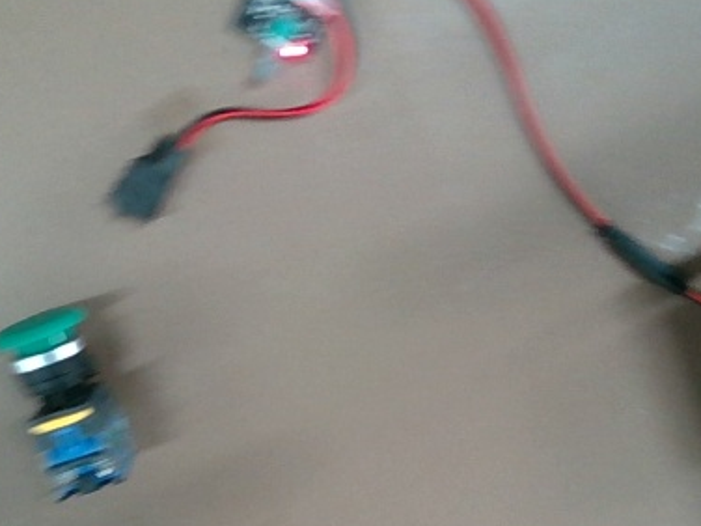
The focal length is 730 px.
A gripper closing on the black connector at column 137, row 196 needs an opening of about 1.9 centimetres.
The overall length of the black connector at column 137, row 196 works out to 3.8 centimetres.
